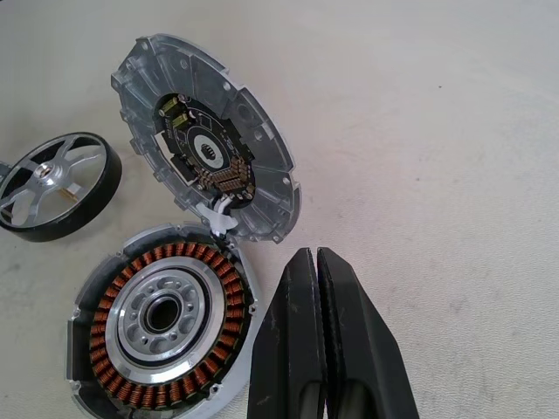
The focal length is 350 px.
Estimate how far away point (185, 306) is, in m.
0.155
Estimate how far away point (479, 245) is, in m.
0.166
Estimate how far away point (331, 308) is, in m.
0.075
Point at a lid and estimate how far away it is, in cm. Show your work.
Location: (206, 137)
Edges: (134, 46), (283, 238)
Size in pixels = sqrt((283 - 134)**2 + (238 - 46)**2) = 243 px
Real size ~ 8.6 cm
Depth = focal length * real size / size in pixels = 350 * 8.6 / 243 = 12.4 cm
